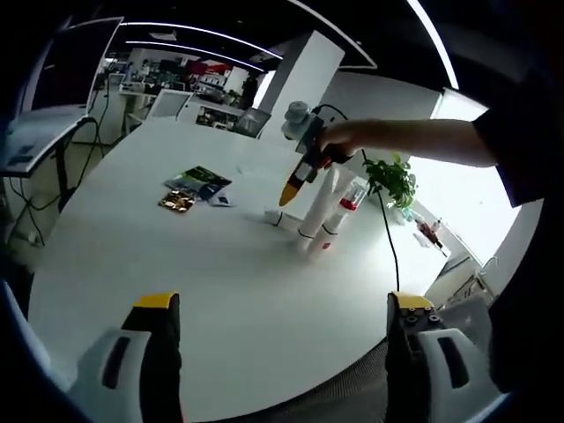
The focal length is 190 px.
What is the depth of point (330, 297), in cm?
30.1
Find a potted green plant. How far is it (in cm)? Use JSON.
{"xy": [392, 176], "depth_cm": 96.0}
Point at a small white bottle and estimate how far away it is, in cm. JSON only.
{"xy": [328, 233], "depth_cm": 32.5}
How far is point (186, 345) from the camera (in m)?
0.14
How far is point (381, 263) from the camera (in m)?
0.48
